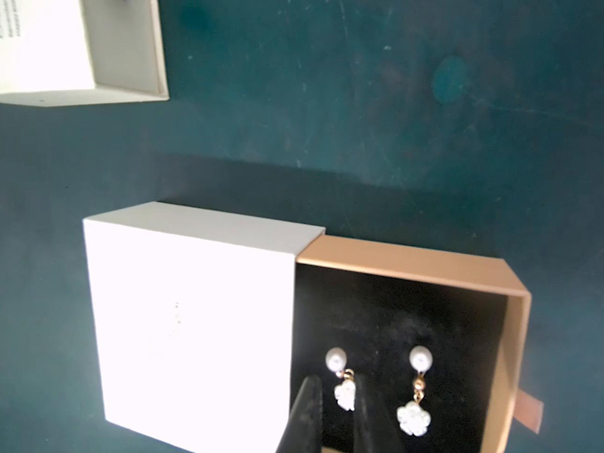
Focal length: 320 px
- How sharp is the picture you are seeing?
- Slightly soft and hazy
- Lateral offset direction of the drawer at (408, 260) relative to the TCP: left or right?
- right
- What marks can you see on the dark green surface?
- The dark green surface has light scratches, small specks and a rounder teal patch.
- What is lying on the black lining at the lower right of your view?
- It is a pair of earrings, each with a pearl-like bead and a white flower-shaped pendant.
